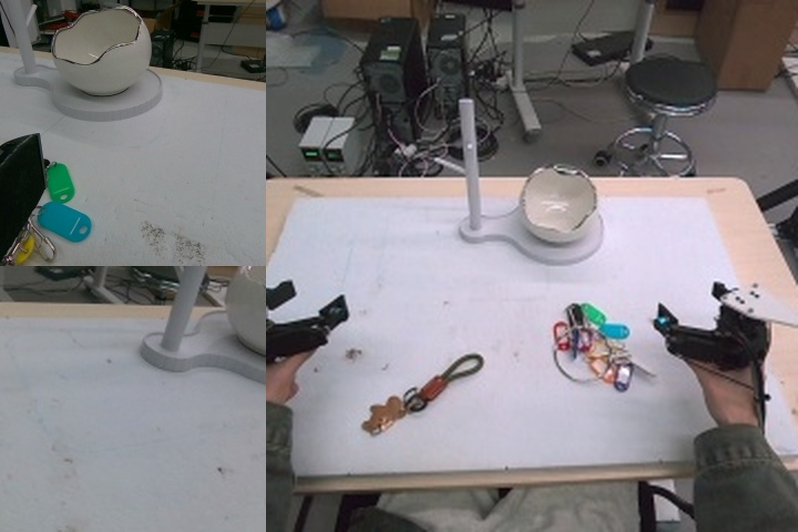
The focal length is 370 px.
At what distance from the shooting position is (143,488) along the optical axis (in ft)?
0.828

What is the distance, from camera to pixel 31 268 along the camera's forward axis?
2.271 meters

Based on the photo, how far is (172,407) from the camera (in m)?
0.337

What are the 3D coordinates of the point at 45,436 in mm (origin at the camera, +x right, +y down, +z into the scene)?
(-64, 27, 268)

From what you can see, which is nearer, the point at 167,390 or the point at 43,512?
the point at 43,512

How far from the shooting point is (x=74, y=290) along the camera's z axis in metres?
2.167

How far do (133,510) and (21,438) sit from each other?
9.3 centimetres

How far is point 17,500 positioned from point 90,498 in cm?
4.4

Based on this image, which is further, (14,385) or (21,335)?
(21,335)

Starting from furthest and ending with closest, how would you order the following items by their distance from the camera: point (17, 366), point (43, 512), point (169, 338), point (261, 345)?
1. point (261, 345)
2. point (169, 338)
3. point (17, 366)
4. point (43, 512)

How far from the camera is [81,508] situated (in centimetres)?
22.7

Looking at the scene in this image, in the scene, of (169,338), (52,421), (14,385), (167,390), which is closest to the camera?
(52,421)

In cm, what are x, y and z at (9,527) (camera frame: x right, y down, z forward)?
(-6.9, 7.2, 20.5)

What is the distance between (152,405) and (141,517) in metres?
0.120

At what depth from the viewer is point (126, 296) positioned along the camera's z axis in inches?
86.69

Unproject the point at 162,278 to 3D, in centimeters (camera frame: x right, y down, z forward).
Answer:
(9.8, -41.2, 128.2)

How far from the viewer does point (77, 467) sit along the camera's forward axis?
0.253 meters

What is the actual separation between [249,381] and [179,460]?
16.8 cm

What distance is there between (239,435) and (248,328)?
0.484 feet

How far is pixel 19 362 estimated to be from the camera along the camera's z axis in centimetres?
33.4

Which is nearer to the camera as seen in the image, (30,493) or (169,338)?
(30,493)

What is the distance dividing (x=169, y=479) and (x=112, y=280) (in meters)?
2.244

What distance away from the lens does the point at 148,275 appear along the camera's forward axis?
4.245 feet
